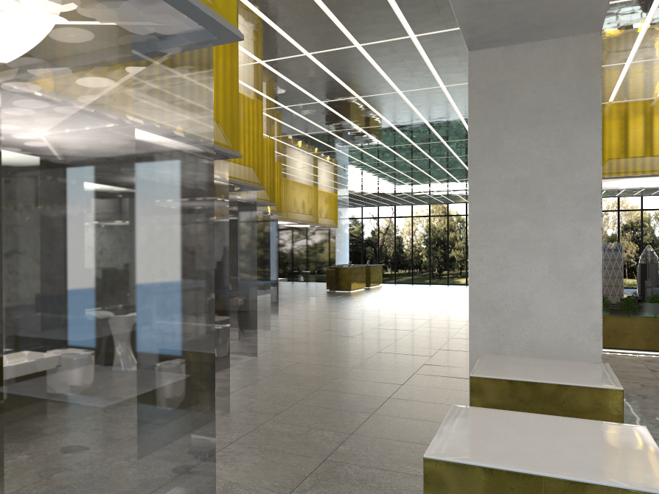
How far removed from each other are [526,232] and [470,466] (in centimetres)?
626

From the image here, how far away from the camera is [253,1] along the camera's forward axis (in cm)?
880

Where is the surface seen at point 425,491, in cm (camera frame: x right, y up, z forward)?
(57, -153, 419)

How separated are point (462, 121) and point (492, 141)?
8800 mm

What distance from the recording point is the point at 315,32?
33.7 ft

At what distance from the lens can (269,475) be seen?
686cm

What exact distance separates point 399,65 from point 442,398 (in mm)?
6069

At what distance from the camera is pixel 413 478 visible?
23.5ft

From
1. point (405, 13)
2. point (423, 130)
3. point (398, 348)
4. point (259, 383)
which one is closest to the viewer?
point (405, 13)

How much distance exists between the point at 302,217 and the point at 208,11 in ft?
93.5

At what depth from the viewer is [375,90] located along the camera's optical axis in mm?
14290

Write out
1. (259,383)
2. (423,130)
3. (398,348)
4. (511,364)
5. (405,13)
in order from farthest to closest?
(423,130) → (398,348) → (259,383) → (405,13) → (511,364)

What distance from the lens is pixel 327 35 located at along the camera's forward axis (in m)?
10.5

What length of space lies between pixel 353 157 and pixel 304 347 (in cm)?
984

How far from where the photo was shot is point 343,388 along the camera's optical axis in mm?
11565

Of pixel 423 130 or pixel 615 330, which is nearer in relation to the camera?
pixel 615 330

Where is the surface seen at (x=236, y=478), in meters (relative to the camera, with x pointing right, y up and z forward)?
(-0.98, -2.48, 6.66)

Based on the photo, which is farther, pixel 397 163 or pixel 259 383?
pixel 397 163

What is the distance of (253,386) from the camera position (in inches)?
447

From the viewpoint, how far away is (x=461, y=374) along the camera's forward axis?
44.2 feet

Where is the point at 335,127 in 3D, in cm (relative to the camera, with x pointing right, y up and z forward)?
(13, 333, 1829)

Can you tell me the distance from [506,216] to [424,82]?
4961 mm

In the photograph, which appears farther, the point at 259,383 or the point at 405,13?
the point at 259,383
